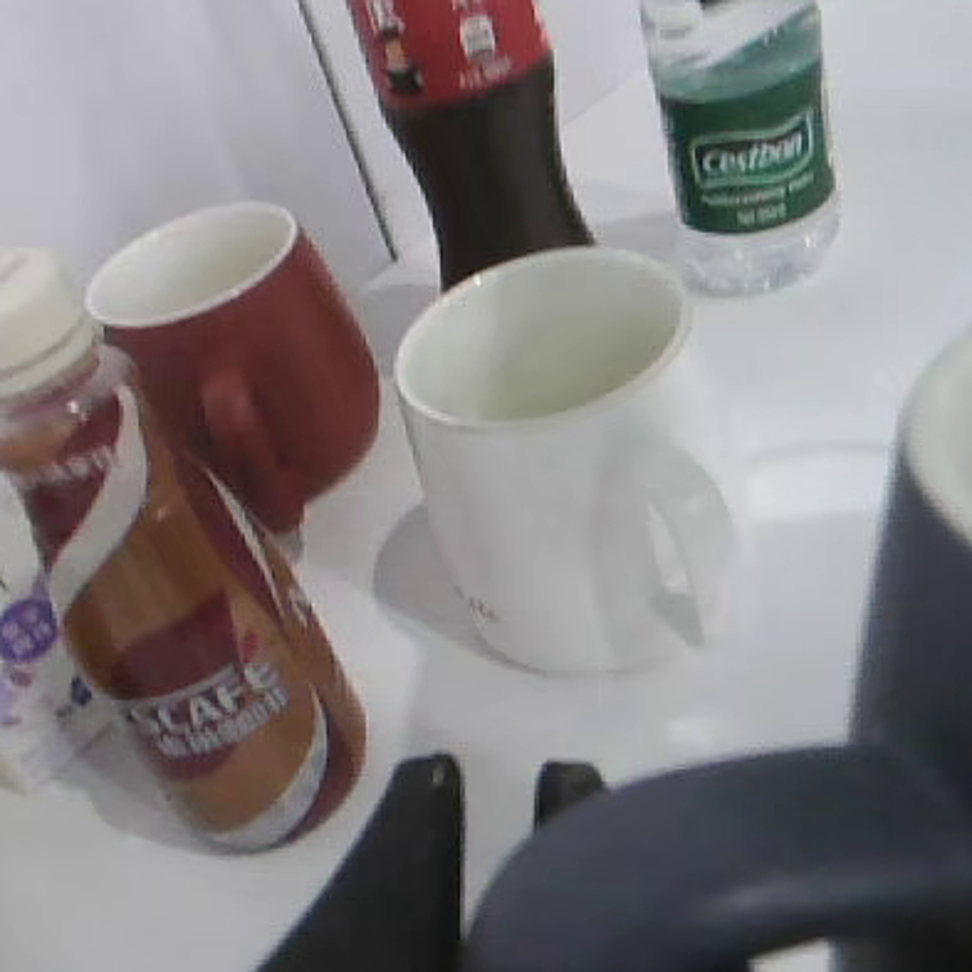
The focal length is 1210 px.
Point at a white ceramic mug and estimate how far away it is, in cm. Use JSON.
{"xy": [555, 453], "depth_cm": 29.3}
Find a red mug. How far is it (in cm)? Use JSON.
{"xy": [233, 342], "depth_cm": 39.8}
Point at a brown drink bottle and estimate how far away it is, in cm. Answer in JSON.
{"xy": [149, 614], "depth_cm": 27.6}
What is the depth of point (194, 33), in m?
0.471
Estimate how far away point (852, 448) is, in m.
0.382
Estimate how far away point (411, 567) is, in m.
0.396
